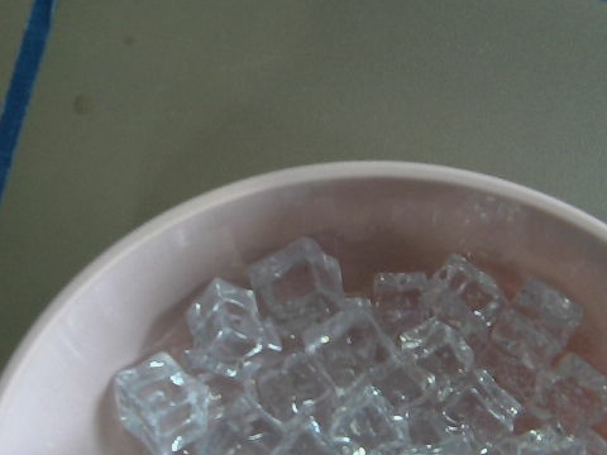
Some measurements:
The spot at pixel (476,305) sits 18 cm from the camera.
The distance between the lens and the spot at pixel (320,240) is 19 cm.
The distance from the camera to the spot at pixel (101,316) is 16 cm.
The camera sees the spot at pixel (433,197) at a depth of 14 cm.
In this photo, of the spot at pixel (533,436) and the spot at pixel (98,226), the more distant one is the spot at pixel (98,226).
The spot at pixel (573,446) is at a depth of 18 cm.
